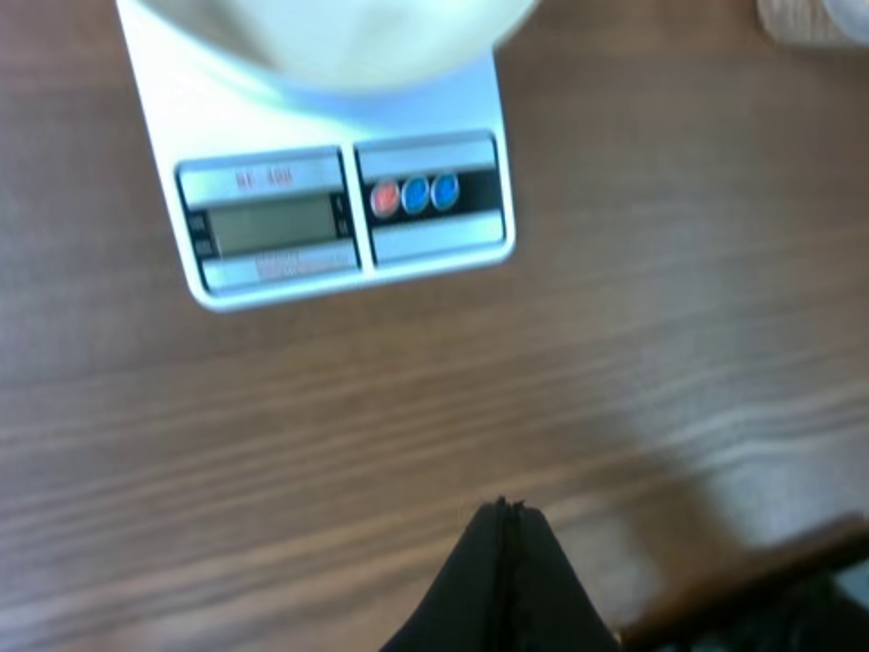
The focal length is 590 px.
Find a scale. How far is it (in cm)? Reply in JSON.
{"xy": [337, 192], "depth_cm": 26.2}
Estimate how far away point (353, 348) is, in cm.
29.0
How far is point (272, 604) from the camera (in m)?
0.288
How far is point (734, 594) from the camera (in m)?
0.390
